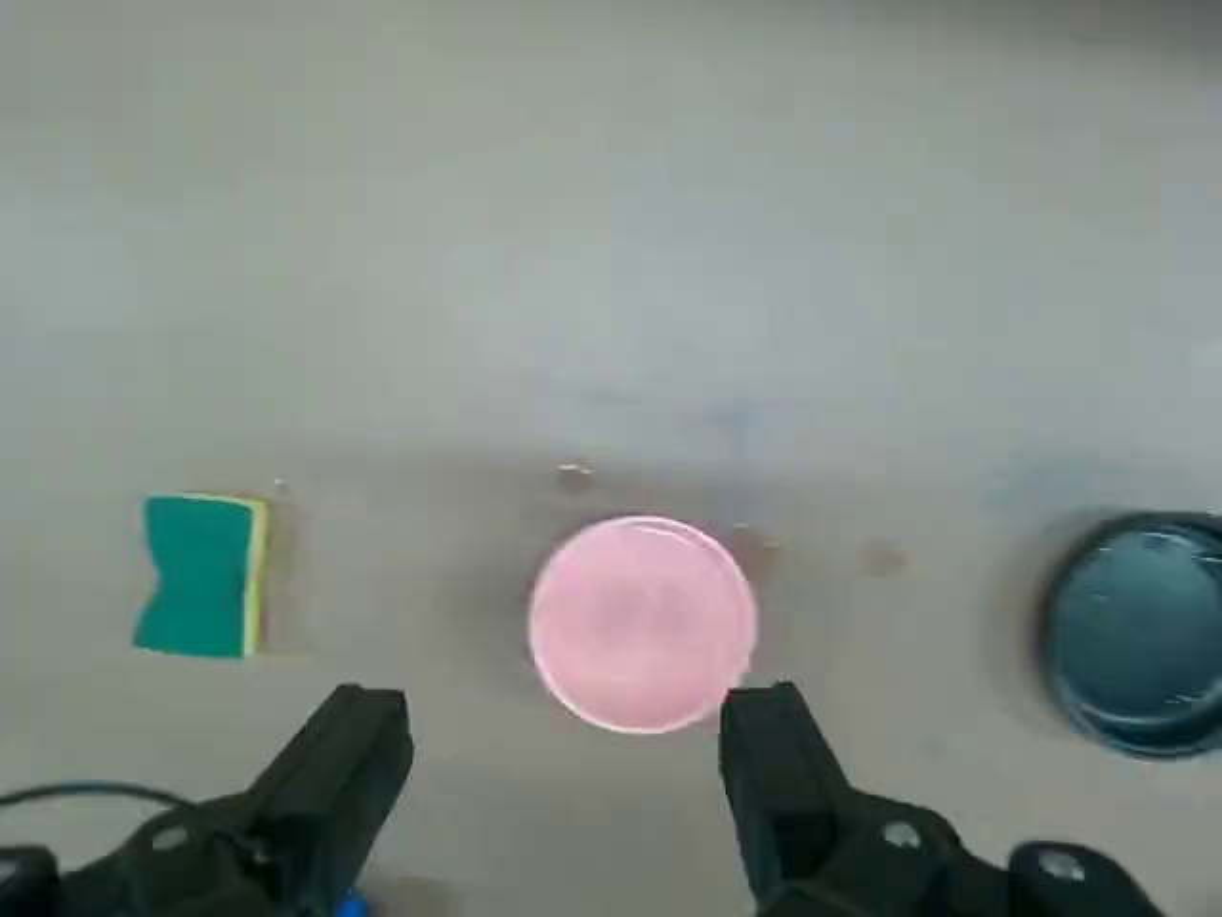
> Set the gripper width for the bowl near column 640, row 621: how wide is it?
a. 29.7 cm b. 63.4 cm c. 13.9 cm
c
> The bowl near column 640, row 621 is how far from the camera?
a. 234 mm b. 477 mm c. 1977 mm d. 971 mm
b
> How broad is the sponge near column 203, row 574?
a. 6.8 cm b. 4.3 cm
a
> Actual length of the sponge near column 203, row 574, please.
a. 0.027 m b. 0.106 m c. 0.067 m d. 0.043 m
b
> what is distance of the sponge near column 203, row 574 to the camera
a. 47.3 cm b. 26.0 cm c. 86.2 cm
a
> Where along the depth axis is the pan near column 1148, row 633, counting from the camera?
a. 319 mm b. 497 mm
b
